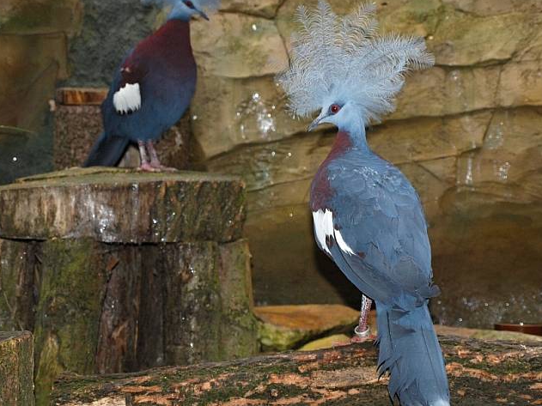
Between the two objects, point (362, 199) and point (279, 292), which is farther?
point (279, 292)

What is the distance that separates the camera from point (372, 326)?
28.6 ft

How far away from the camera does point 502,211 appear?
32.2 ft

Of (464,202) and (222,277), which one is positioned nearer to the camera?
(222,277)

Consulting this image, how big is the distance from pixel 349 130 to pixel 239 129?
3.68 m

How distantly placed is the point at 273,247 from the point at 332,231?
4458 mm

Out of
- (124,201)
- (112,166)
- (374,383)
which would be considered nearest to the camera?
(374,383)

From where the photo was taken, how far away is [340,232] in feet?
17.8

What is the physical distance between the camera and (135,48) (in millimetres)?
8784

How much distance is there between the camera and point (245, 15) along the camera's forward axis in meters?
9.77

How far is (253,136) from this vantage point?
32.2 feet

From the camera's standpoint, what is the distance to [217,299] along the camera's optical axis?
7.20 metres

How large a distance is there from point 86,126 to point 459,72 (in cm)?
203

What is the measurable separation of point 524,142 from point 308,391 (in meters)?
4.96

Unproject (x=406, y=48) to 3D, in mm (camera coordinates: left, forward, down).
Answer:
(-458, 6048, -522)

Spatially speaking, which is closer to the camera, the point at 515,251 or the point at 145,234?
the point at 145,234

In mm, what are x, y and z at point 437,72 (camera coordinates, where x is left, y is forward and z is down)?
(-901, 9686, -706)

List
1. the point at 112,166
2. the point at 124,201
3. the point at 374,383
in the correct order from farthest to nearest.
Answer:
1. the point at 112,166
2. the point at 124,201
3. the point at 374,383

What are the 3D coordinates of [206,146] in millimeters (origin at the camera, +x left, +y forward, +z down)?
(352, 9803, -310)

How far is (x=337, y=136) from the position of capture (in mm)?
6216

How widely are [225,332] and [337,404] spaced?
2398 mm

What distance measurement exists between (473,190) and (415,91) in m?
0.65

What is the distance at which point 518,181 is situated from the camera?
32.0ft
